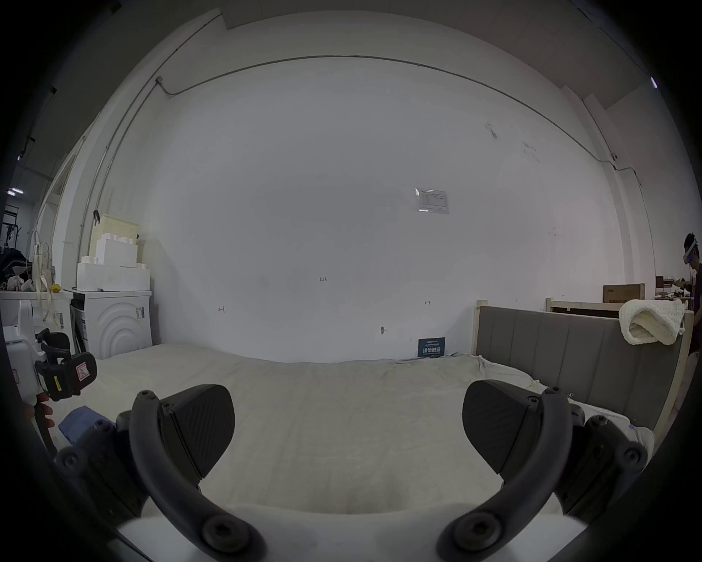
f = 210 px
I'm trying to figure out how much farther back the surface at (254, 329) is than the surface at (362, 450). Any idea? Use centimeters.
About 71.4 cm further away.

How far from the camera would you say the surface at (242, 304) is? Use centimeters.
Approximately 112.5 cm.

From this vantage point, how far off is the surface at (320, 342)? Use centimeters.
I'd estimate 113.0 cm.

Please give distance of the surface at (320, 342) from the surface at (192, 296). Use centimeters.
90.4 cm or so.

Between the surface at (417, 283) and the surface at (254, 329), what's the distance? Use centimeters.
Around 99.7 cm.

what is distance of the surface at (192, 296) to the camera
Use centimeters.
Approximately 111.4 cm.

